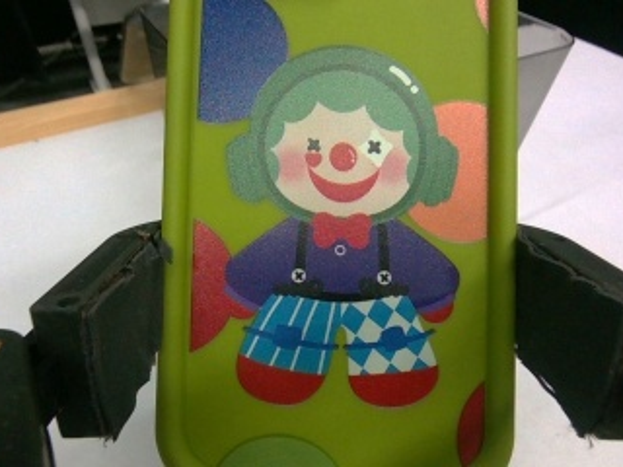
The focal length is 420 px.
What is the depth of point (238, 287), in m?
0.084
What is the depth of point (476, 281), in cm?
8.4
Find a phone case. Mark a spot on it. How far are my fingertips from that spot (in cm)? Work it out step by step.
Where the fingertips would meet: at (330, 261), depth ≈ 11.4 cm
Phone case: at (337, 355), depth ≈ 8.4 cm
Ahead = object depth - fingertip depth = 8.4 - 11.4 = -3.0 cm
Right of the fingertips ≈ -0.1 cm
Down from the fingertips ≈ 1.7 cm
Straight-line distance = sqrt(ahead^2 + right^2 + down^2) = sqrt((-3.0)^2 + (-0.1)^2 + 1.7^2) = 3.4 cm
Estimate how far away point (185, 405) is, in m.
0.084
